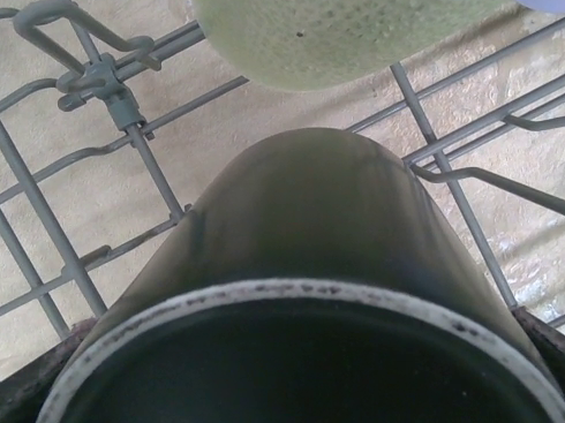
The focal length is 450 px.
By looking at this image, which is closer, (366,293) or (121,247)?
(366,293)

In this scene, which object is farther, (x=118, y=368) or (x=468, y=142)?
(x=468, y=142)

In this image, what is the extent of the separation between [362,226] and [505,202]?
182mm

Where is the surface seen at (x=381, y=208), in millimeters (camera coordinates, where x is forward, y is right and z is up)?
(79, 17, 1)

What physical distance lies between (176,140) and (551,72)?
18.9 centimetres

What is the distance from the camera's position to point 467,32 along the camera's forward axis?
21.1 centimetres

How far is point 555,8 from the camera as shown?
16.7 cm

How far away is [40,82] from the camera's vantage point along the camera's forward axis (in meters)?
0.183

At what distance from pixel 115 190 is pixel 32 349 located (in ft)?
0.300

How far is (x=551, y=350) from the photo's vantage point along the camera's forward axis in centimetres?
7.7

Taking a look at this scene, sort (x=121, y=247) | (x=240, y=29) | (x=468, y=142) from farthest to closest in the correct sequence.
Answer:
(x=468, y=142) > (x=121, y=247) > (x=240, y=29)

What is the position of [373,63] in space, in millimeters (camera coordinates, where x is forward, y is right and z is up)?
(108, 22, 37)

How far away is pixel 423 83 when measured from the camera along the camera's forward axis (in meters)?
0.215

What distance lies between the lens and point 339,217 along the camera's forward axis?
0.231 feet

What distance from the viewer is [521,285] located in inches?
8.87

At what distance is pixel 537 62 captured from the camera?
212 millimetres

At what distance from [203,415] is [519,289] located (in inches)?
8.20

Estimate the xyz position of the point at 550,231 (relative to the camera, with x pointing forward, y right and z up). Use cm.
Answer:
(22.2, 13.6, -1.0)

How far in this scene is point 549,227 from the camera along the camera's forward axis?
22.2cm

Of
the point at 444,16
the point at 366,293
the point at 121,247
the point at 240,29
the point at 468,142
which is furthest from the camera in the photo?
the point at 468,142

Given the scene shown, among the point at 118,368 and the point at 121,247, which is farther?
the point at 121,247

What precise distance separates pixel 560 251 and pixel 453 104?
0.306ft
